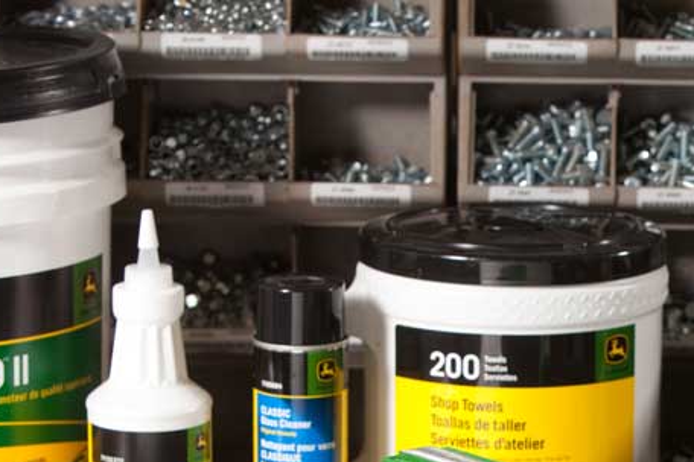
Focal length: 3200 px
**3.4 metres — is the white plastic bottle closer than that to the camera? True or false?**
True.

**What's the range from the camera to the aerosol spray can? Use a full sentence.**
The range from the camera to the aerosol spray can is 2.26 metres.

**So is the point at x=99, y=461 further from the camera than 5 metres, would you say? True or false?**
False.

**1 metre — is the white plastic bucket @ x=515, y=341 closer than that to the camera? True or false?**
False.

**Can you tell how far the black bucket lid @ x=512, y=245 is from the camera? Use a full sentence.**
From the look of it, the black bucket lid @ x=512, y=245 is 2.27 metres from the camera.

